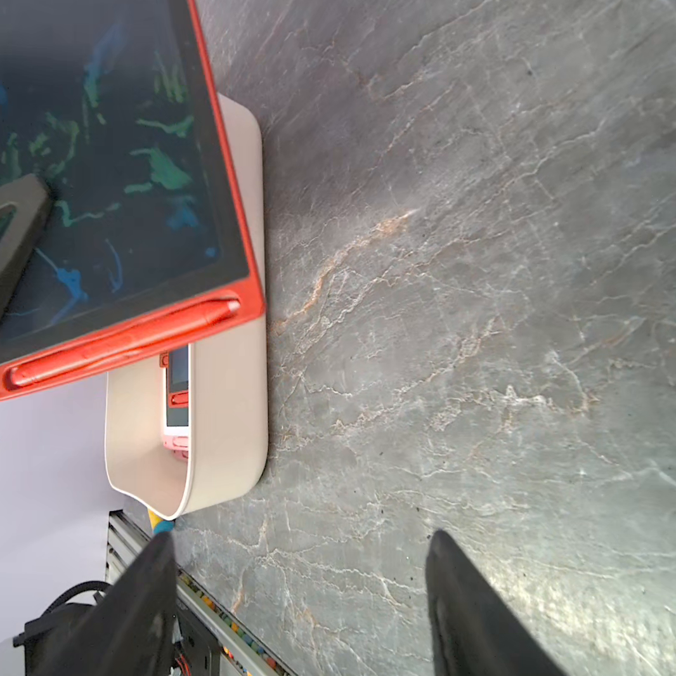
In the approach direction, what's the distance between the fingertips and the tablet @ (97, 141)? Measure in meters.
0.13 m
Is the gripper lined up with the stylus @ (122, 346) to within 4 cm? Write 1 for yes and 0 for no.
0
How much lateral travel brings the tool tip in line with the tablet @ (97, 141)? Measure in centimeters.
left: 9 cm
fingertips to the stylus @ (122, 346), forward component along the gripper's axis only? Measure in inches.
3 in
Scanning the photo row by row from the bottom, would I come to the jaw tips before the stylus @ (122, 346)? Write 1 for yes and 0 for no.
1
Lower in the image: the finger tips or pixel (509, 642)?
pixel (509, 642)
